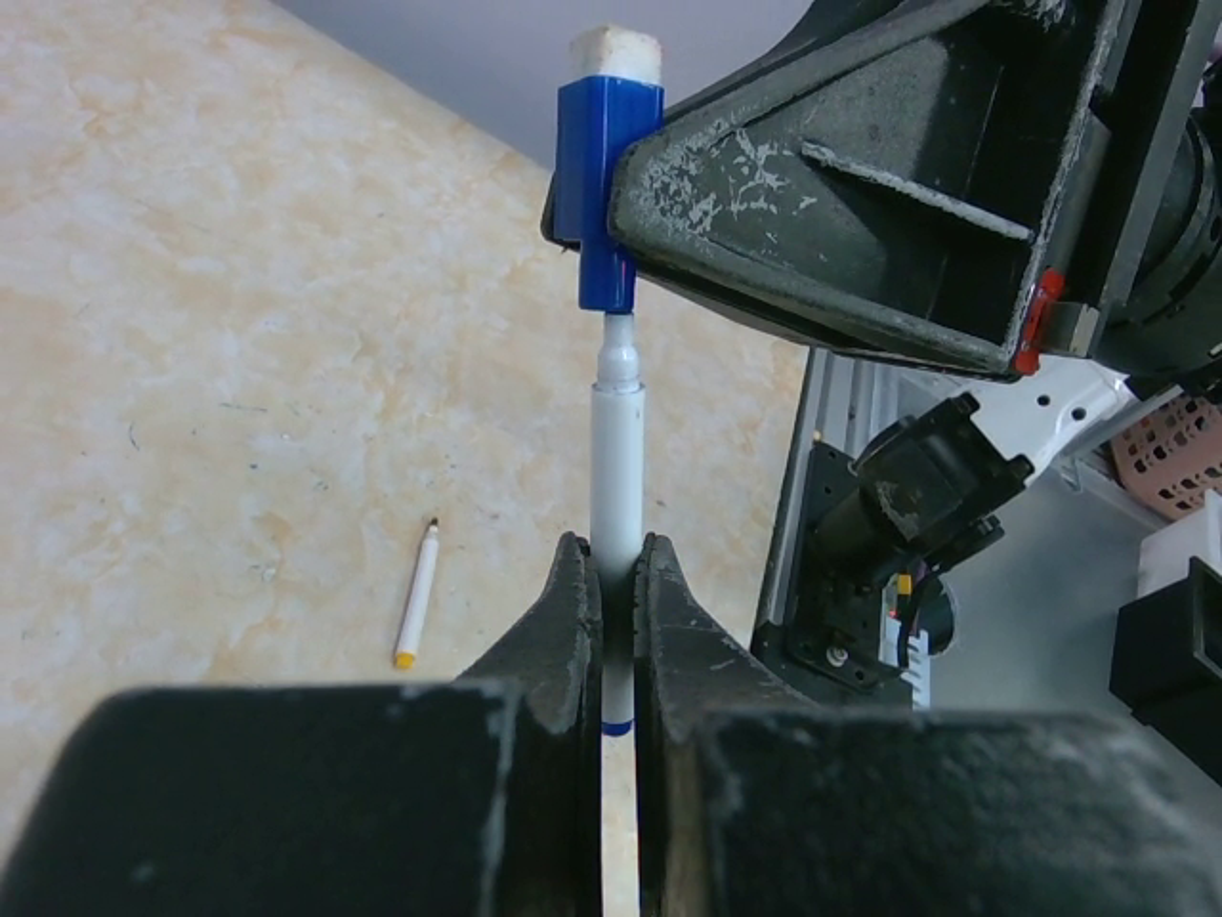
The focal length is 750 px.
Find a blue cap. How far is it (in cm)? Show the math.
Position in the image: (608, 113)
Edges: (601, 310), (611, 77)
Span in the image = sqrt((611 - 601)**2 + (310 - 77)**2) = 233 px
Actual span ~ 3.2 cm
Distance from the camera = focal length * actual span / span in the image = 750 * 3.2 / 233 = 10.3 cm
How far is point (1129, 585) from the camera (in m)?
0.680
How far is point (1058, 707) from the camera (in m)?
0.551
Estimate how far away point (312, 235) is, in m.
0.505
